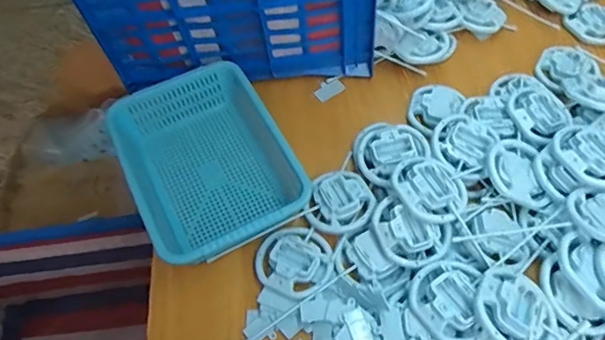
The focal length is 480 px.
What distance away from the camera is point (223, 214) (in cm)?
72.6

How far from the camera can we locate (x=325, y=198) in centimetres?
69.0

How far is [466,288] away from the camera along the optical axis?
0.572 m

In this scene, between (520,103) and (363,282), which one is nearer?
(363,282)

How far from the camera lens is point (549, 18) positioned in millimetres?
899

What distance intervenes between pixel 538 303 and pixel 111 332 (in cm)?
125.9

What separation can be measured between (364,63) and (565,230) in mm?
400

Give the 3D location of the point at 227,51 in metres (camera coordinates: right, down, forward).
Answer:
(-0.122, -0.192, 0.770)

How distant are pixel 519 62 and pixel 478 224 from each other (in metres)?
0.395

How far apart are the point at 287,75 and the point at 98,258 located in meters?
0.754

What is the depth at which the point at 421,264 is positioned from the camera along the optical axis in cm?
61.5

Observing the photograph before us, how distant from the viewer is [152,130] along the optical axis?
0.744 meters

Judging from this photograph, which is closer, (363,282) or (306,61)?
(363,282)

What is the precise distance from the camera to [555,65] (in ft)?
2.667

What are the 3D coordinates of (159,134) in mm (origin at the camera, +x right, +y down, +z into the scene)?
(-225, -56, 746)

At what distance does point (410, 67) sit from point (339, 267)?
0.381 m

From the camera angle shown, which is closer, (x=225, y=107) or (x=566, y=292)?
(x=566, y=292)

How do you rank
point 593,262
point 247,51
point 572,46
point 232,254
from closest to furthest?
point 593,262, point 232,254, point 247,51, point 572,46

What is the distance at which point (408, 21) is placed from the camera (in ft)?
2.629

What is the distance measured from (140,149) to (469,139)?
49.1 cm

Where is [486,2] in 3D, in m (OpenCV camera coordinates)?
(0.339, -0.309, 0.878)

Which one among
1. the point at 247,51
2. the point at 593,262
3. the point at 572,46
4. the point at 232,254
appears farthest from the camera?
the point at 572,46

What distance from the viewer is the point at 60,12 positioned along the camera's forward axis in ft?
7.194
